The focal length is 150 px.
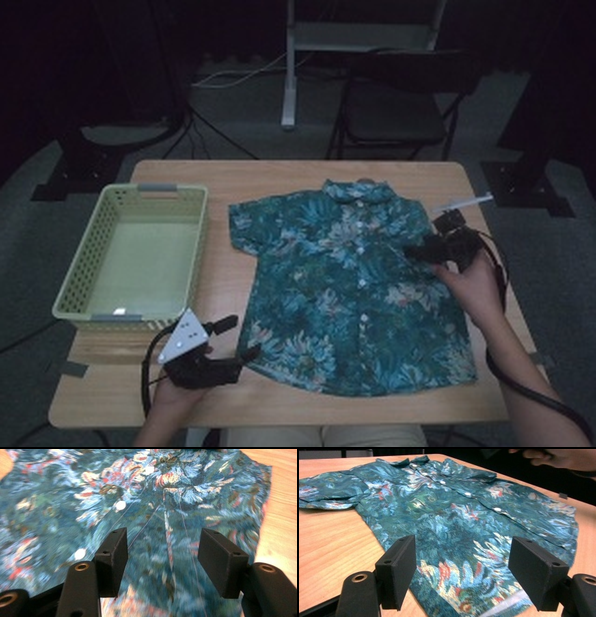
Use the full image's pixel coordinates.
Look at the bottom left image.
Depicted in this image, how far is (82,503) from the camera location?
0.211 meters

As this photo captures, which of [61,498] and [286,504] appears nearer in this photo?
[286,504]

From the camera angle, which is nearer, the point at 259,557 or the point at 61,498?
the point at 259,557

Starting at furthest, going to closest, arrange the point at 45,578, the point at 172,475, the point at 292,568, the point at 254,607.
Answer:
1. the point at 172,475
2. the point at 45,578
3. the point at 292,568
4. the point at 254,607

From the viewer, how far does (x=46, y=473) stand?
244 mm

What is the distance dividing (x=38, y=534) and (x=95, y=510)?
0.269 feet

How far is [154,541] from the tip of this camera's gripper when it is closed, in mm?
70

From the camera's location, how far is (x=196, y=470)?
21.4cm

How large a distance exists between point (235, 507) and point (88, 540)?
18.6 centimetres

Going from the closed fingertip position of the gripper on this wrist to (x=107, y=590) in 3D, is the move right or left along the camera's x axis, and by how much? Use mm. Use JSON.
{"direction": "left", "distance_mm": 29}

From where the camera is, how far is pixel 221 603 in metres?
0.150

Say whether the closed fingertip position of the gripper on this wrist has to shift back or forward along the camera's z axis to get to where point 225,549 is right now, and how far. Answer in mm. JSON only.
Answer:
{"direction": "back", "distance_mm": 41}

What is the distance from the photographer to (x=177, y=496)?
0.663 feet

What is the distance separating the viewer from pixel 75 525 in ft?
0.652

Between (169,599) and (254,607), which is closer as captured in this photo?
(254,607)

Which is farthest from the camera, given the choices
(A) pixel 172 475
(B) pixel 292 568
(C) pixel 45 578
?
(A) pixel 172 475

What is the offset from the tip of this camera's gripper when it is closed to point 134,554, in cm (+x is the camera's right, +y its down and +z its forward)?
(-2.5, 1.9, 6.6)

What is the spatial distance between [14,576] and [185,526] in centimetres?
21.6

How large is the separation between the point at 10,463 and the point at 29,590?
0.759 ft

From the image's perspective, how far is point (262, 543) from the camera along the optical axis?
168 millimetres

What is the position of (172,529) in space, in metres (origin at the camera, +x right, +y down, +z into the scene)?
(0.030, -0.004, 0.185)

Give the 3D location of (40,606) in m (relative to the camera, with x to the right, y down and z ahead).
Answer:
(-0.045, 0.031, 0.062)

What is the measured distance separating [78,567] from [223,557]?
68 mm

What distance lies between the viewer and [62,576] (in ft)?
0.574

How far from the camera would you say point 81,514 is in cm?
20.4

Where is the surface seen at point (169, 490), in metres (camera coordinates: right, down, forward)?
(0.028, -0.057, 0.207)

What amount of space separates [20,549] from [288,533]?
324 mm
